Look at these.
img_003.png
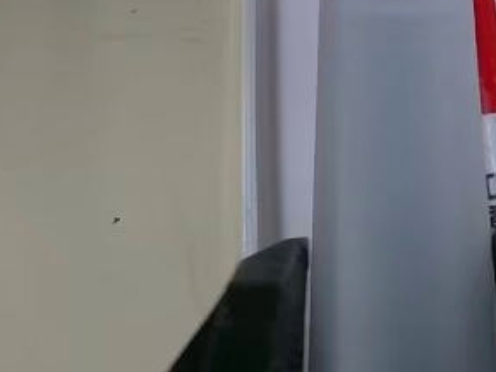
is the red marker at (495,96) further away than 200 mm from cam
no

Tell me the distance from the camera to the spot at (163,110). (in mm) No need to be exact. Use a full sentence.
From the lens, the spot at (163,110) is about 140 mm away.

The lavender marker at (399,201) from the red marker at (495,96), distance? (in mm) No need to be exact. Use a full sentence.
Measured point to point, the lavender marker at (399,201) and the red marker at (495,96) are 42 mm apart.

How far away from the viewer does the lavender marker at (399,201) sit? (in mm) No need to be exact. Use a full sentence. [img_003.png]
The lavender marker at (399,201) lies at roughly 91 mm from the camera.

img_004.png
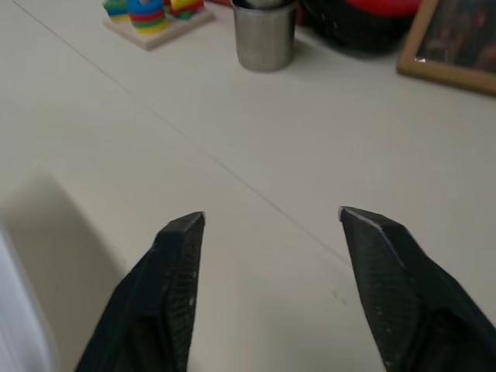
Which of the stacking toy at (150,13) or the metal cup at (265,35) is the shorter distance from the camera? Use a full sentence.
Between the stacking toy at (150,13) and the metal cup at (265,35), the one that comes first in depth is the metal cup.

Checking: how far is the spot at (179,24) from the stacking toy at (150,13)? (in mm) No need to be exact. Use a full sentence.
distance from the spot at (179,24) to the stacking toy at (150,13) is roughly 46 mm

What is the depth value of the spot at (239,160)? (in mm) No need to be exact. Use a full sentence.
From the viewpoint of this photo, the spot at (239,160) is 281 mm away.

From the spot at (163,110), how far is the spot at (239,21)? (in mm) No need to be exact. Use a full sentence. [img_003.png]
The spot at (163,110) and the spot at (239,21) are 25 mm apart.

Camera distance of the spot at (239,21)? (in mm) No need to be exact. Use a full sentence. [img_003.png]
The z-distance from the camera to the spot at (239,21) is 145 mm.

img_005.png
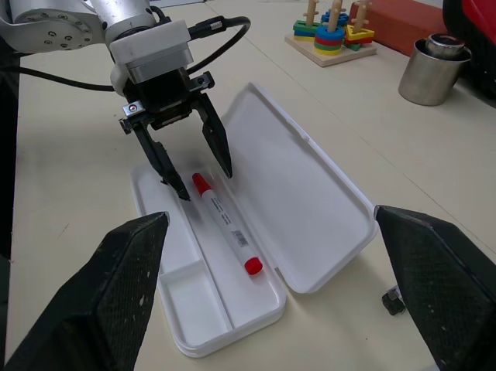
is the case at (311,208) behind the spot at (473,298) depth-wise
yes

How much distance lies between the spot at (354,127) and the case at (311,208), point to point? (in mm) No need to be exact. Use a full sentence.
The 3D distance between the spot at (354,127) and the case at (311,208) comes to 212 mm.

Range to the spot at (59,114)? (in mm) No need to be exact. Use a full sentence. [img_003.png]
Seen from the camera, the spot at (59,114) lies at a depth of 143 mm.

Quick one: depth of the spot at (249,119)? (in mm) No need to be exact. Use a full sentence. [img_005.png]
Seen from the camera, the spot at (249,119) lies at a depth of 291 mm.

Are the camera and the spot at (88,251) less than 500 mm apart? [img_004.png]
yes

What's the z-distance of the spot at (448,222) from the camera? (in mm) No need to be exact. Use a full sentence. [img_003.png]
Relative to the camera, the spot at (448,222) sits at a depth of 89 mm.

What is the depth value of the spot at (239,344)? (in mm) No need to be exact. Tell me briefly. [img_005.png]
The spot at (239,344) sits 216 mm from the camera.

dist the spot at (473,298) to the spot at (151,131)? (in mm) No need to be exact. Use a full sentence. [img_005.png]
The 3D distance between the spot at (473,298) and the spot at (151,131) comes to 359 mm.

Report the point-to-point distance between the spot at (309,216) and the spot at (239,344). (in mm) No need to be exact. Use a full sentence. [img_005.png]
The segment joining the spot at (309,216) and the spot at (239,344) has a length of 105 mm.

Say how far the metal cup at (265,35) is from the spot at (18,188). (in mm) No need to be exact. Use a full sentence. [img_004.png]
The spot at (18,188) lies at a distance from the metal cup at (265,35) of about 283 mm.

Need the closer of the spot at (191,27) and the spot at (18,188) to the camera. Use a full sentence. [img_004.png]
Measured from the camera, the closer of the spot at (191,27) and the spot at (18,188) is the spot at (18,188).

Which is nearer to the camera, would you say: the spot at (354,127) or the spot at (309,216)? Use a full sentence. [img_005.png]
Of the spot at (354,127) and the spot at (309,216), the camera is closer to the spot at (309,216).

